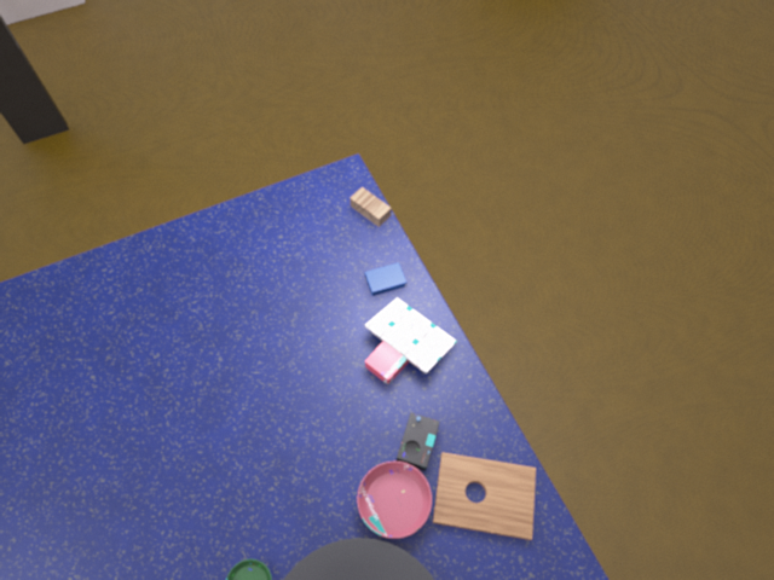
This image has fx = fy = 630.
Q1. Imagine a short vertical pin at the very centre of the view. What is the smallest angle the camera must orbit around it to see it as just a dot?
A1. 29°

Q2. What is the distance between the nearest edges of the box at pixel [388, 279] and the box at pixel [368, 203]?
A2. 93 millimetres

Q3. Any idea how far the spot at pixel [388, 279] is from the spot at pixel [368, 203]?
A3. 163 millimetres

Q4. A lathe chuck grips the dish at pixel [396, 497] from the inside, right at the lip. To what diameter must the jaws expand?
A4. 106 millimetres

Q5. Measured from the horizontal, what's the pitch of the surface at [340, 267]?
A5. 0°

